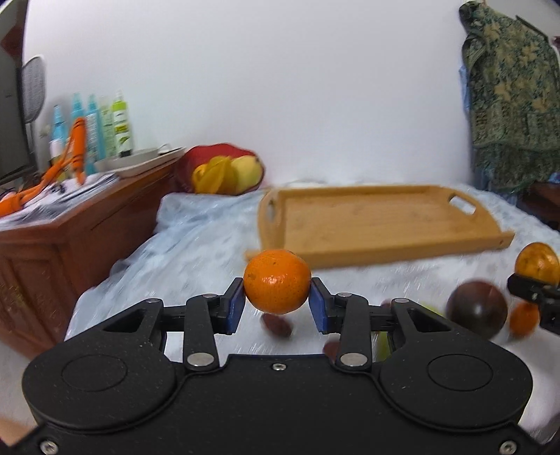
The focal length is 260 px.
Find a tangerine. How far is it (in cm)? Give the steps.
Location: (277, 285)
Edges: (243, 282), (310, 282)
Size in pixels = 310 - 243 = 67 px
True size: about 3.5 cm
Depth = focal length * true size / size in pixels = 260 * 3.5 / 67 = 13.6 cm
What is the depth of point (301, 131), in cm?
72.1
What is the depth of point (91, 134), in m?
0.510
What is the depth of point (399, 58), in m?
0.616
